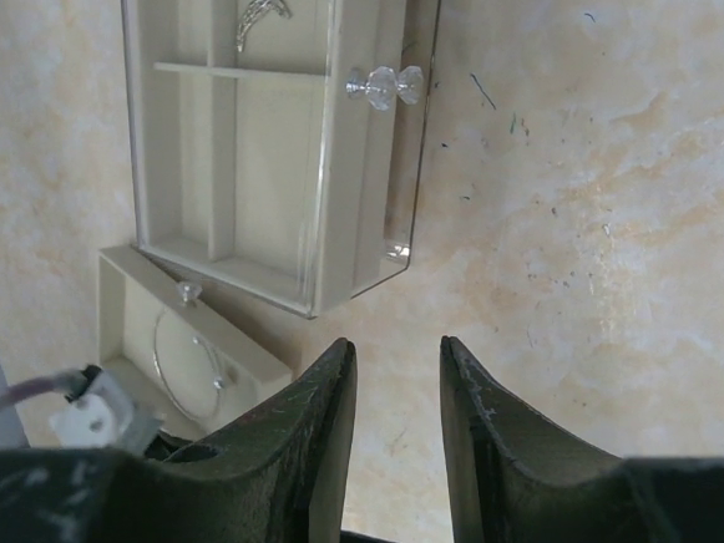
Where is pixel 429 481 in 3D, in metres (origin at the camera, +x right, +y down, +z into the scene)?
(0.051, 0.157, 0.400)

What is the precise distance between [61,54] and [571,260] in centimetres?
47.7

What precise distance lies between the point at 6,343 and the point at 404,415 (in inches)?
23.51

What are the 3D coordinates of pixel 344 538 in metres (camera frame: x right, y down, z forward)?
(-0.015, 0.234, 0.473)

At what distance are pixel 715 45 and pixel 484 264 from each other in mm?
164

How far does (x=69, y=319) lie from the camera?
2.063 feet

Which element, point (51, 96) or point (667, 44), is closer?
point (667, 44)

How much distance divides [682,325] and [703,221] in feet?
0.19

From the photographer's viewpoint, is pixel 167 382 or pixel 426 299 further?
pixel 167 382

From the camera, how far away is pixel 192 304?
0.48 meters

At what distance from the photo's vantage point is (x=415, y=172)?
0.34 m

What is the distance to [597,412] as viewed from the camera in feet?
1.02

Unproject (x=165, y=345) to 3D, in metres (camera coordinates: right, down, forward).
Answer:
(-0.189, 0.072, 0.539)

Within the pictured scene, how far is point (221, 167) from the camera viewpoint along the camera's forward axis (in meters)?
0.30

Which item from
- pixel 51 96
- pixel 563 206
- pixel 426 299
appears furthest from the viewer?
pixel 51 96

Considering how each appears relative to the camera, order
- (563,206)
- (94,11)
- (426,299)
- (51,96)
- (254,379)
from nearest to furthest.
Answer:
1. (563,206)
2. (426,299)
3. (254,379)
4. (94,11)
5. (51,96)

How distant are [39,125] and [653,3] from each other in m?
0.55

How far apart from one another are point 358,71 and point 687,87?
157 mm

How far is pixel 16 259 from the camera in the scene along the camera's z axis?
65.9 centimetres

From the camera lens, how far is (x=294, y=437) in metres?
0.08

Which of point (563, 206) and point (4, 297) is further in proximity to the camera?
point (4, 297)

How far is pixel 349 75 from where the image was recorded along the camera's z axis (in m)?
0.24

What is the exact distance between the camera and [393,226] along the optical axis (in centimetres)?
35.6
